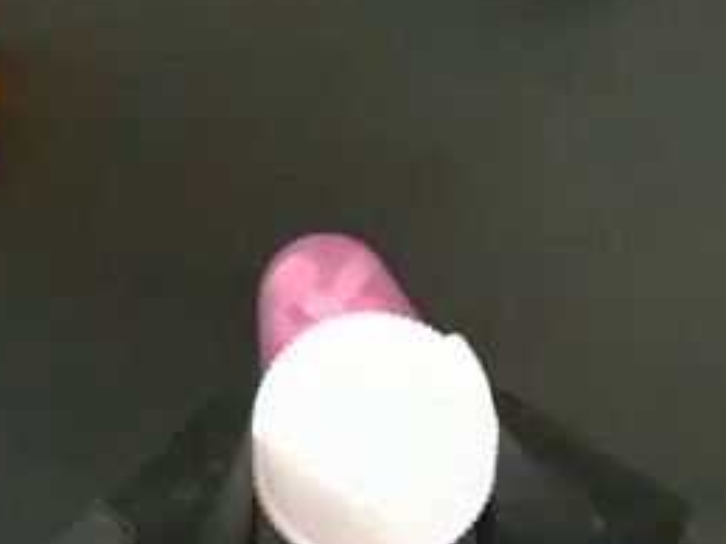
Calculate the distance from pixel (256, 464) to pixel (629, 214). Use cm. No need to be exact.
Approx. 16 centimetres

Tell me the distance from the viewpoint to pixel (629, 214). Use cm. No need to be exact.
Approx. 23 centimetres

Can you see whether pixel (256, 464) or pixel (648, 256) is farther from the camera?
Pixel (648, 256)

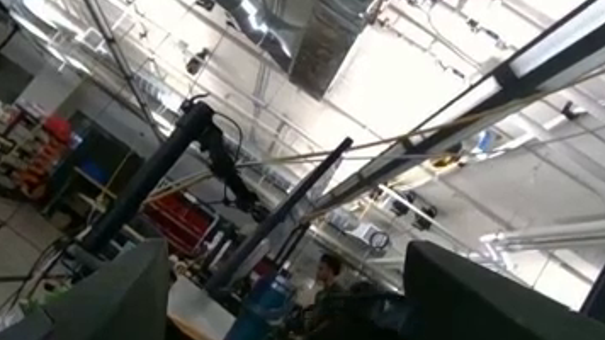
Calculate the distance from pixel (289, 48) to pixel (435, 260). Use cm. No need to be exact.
Approx. 344 centimetres

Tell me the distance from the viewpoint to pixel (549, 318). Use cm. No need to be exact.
Approx. 8 centimetres

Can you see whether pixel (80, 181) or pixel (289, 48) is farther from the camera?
Pixel (80, 181)

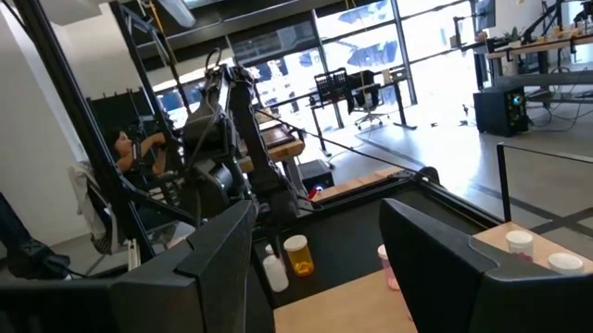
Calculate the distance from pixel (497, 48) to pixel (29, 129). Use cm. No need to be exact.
Approx. 525 centimetres

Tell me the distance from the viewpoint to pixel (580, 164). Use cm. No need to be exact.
Approx. 232 centimetres

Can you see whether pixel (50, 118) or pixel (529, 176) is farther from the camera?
Pixel (50, 118)

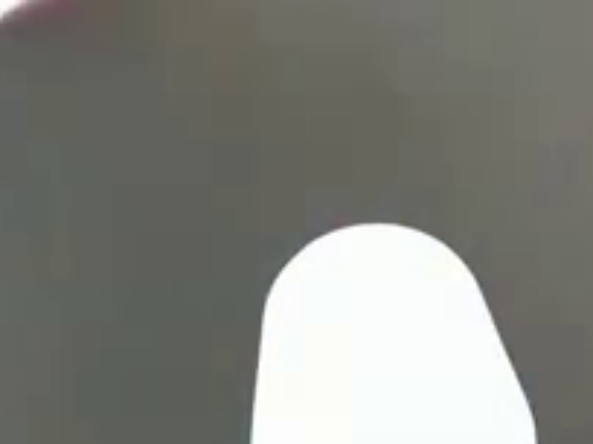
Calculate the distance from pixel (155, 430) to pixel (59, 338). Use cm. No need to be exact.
Approx. 3 centimetres

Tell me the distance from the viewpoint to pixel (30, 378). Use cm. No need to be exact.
Approx. 22 centimetres

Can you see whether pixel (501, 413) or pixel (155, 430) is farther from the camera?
Pixel (155, 430)

